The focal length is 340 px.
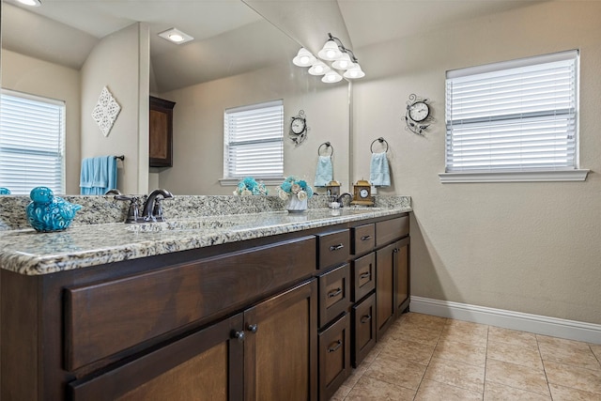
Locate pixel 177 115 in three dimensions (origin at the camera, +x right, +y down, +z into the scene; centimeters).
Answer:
(-59, -41, 163)

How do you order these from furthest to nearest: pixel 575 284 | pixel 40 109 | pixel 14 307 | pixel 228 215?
pixel 575 284 → pixel 228 215 → pixel 40 109 → pixel 14 307

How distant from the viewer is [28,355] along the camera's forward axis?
60 cm

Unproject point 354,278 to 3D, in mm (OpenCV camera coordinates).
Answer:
(282, 407, 1789)

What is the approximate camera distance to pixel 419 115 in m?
2.80

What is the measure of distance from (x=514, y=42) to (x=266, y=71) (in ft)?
5.99

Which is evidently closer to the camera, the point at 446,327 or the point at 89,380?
the point at 89,380

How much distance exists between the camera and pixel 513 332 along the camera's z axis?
2461mm

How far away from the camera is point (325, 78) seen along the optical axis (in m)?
2.87

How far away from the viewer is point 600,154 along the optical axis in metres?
2.25

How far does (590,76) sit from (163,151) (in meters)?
2.71

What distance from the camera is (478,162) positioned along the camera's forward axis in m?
2.65

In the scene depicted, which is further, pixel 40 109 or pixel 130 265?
pixel 40 109

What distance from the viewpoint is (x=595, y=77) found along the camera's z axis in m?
2.26

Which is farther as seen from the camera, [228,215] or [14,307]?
[228,215]

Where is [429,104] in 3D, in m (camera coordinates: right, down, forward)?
(1.05, -0.78, 2.78)

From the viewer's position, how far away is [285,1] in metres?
2.46

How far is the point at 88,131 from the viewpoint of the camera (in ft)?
4.09

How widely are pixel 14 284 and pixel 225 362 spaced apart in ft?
1.78

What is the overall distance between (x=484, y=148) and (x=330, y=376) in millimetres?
2045

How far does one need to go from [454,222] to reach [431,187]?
329mm

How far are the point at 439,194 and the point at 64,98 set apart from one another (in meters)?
2.52

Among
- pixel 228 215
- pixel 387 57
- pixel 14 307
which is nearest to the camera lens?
pixel 14 307
